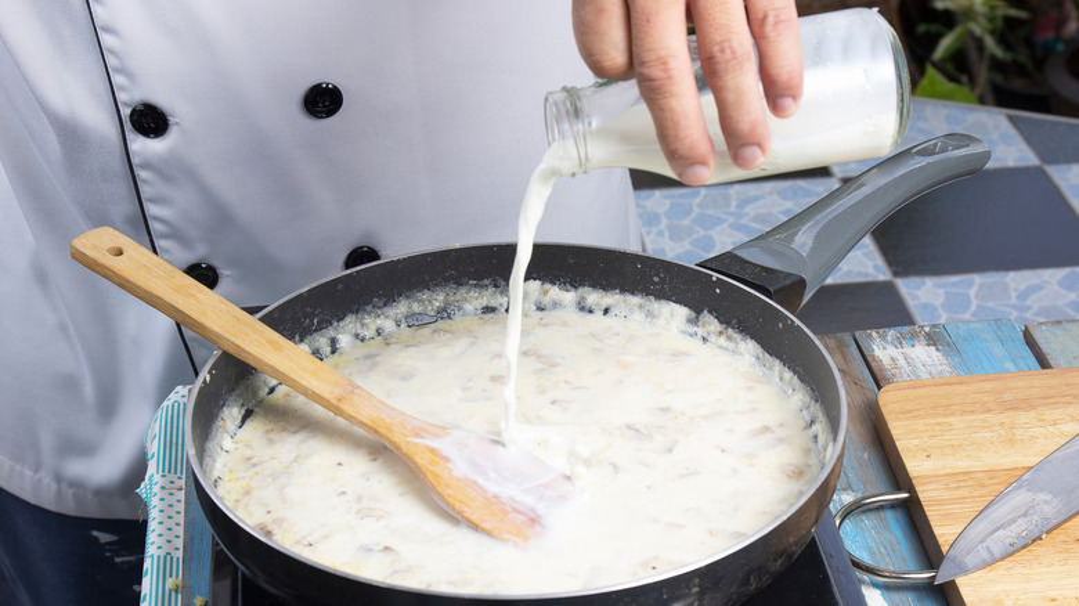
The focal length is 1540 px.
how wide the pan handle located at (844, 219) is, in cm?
2.8 centimeters
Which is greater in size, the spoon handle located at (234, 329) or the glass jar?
the spoon handle
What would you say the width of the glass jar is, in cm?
6.6 centimeters
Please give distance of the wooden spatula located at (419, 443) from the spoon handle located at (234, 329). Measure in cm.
10.0 centimeters
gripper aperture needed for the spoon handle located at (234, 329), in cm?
1.9 centimeters
